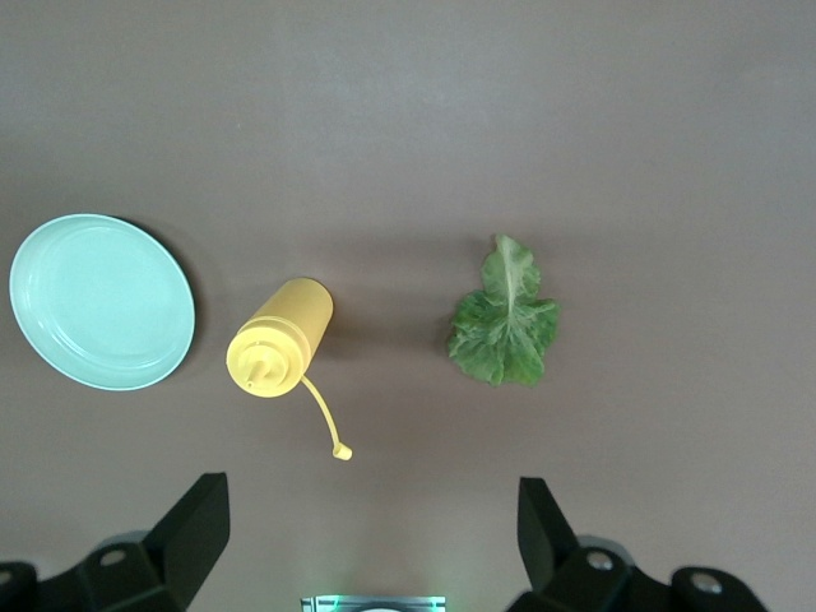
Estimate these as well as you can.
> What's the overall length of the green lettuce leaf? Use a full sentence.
Judging from the image, the green lettuce leaf is about 5.9in long.
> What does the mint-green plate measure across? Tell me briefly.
The estimated width of the mint-green plate is 7.7in.
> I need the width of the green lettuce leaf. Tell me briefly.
The green lettuce leaf is approximately 4.2in in width.
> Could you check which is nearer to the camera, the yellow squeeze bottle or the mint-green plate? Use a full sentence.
Of the yellow squeeze bottle and the mint-green plate, the camera is closer to the yellow squeeze bottle.
